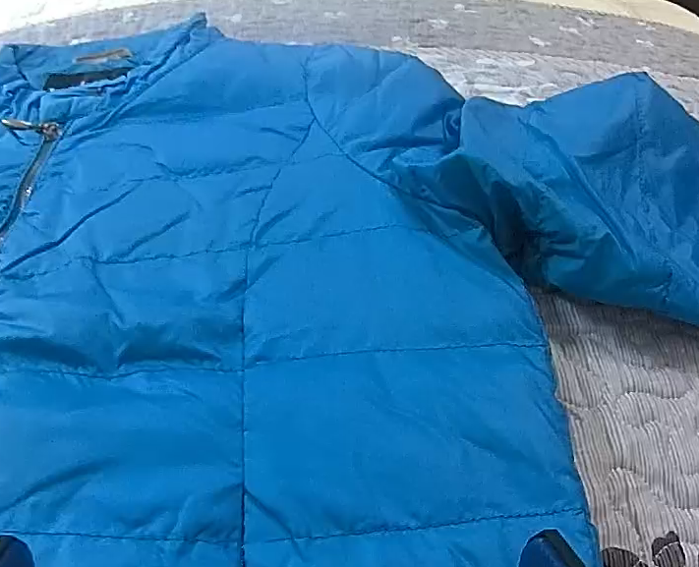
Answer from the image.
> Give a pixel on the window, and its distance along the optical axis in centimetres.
No window in view
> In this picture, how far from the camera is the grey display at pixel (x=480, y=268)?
Grey display not found
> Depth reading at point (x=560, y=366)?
23.5 centimeters
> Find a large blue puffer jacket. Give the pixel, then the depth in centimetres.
(x=178, y=334), 20.9 centimeters
